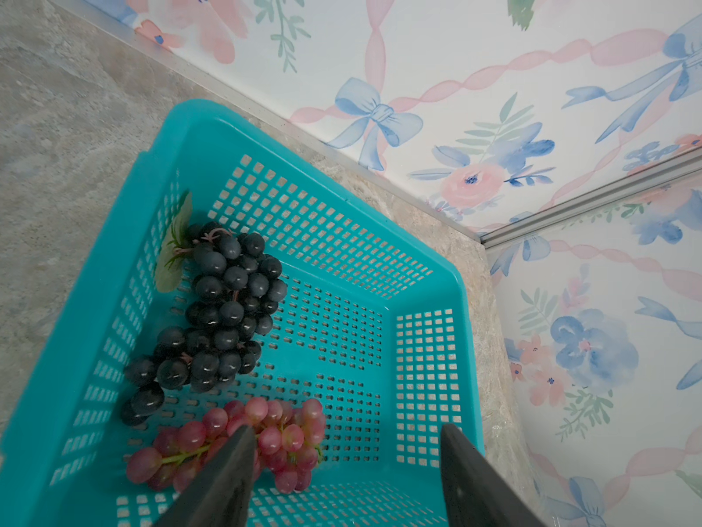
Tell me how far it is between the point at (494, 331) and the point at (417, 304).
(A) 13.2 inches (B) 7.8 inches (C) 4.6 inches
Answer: (A)
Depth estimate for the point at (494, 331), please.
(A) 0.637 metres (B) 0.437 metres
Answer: (A)
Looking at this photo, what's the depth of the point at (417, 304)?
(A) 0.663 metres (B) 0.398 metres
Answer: (B)
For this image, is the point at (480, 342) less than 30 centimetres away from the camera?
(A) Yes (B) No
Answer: (B)
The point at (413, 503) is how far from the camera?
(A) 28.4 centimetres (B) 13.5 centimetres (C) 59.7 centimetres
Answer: (A)
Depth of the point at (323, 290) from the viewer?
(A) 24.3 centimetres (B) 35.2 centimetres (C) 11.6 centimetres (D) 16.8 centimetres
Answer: (B)
